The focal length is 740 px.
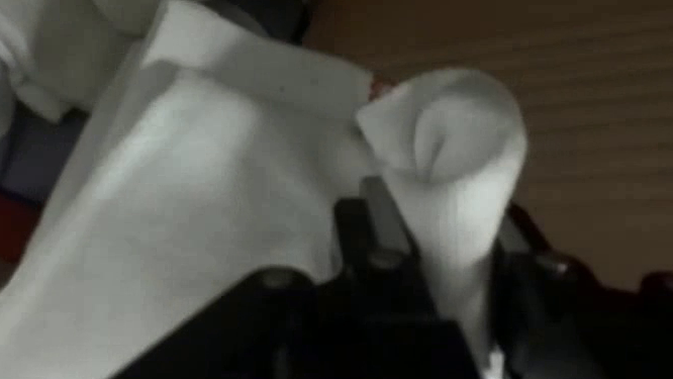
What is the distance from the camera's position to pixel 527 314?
0.440ft

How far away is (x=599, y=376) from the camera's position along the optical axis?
0.102 meters

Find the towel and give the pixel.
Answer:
(175, 204)

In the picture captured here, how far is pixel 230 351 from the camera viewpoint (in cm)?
10.4

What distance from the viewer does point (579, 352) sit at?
4.28 inches

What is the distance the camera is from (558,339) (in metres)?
0.119

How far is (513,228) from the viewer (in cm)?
14.9

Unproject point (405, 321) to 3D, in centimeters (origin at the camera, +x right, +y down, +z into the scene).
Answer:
(1.0, 1.8, 10.6)

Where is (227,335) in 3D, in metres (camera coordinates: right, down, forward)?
(-0.016, 0.021, 0.107)

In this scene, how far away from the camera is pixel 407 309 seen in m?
0.112

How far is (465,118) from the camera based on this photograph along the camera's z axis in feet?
0.535
